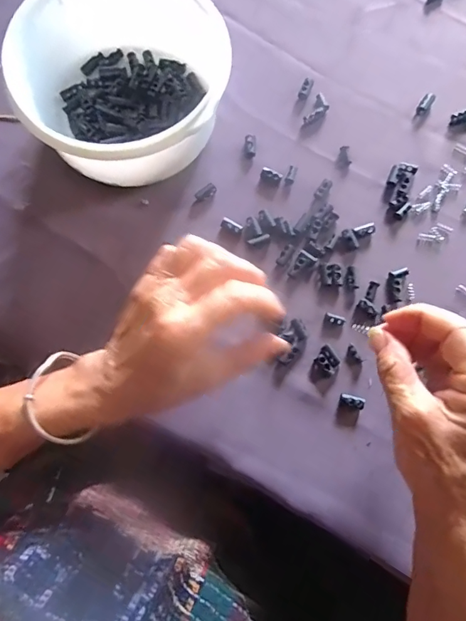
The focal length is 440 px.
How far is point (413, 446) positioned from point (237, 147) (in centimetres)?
27.4

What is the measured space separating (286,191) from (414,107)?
0.142 m

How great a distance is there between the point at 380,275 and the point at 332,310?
5.0cm

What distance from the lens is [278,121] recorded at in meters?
0.390

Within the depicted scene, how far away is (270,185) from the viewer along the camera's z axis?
379 millimetres

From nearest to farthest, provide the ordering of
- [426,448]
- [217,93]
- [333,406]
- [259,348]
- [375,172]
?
1. [426,448]
2. [259,348]
3. [217,93]
4. [333,406]
5. [375,172]

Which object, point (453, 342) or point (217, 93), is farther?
point (217, 93)

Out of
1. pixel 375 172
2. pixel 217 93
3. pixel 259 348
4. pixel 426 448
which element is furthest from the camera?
pixel 375 172

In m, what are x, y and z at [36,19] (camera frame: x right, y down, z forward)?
(-0.154, -0.227, 0.336)

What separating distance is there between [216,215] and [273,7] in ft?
0.701

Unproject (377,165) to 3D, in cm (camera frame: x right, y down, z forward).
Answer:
(12.5, -12.6, 38.2)

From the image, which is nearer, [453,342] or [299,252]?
[453,342]

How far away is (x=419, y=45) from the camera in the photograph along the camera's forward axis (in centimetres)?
40.6

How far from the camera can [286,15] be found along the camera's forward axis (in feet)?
1.342

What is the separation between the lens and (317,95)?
1.293 feet

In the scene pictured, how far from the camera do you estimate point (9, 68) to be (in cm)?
31.4

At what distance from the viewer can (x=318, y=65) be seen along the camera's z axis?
1.310 feet

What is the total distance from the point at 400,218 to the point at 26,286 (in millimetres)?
321

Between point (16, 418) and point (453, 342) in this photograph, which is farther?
point (16, 418)

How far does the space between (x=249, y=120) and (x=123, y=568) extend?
0.360 meters

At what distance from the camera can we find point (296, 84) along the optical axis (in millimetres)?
395

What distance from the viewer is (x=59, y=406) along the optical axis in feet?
0.896

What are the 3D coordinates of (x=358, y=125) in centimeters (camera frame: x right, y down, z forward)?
(11.1, -16.5, 39.0)
